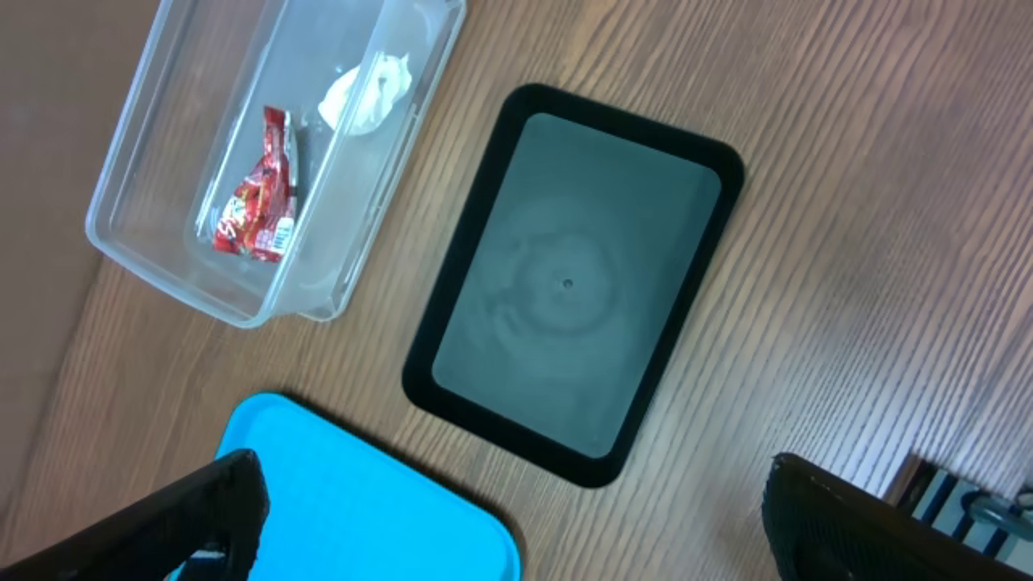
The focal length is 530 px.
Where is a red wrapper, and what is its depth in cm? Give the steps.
Pixel: (255, 223)
Endpoints: (244, 255), (291, 137)
Span in the image = √((291 − 244)² + (255 − 137)²) = 127 px
True span ≈ 11.2 cm
Depth = focal length × true span / span in the image = 530 × 11.2 / 127 = 46.7 cm
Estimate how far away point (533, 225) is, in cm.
43.5
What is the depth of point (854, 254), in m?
0.38
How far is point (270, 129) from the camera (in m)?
0.45
